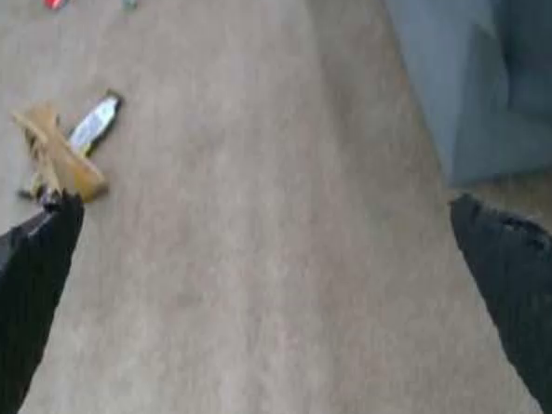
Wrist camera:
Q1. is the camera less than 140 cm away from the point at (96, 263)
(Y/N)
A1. Y

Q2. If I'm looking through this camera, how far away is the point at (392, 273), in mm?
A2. It's about 512 mm away.

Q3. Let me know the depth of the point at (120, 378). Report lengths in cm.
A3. Around 50 cm.

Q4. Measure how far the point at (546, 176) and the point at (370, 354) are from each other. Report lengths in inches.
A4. My estimate is 10 in.

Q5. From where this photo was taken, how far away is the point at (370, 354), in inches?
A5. Maybe 19 in.

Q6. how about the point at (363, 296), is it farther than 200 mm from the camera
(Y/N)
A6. Y

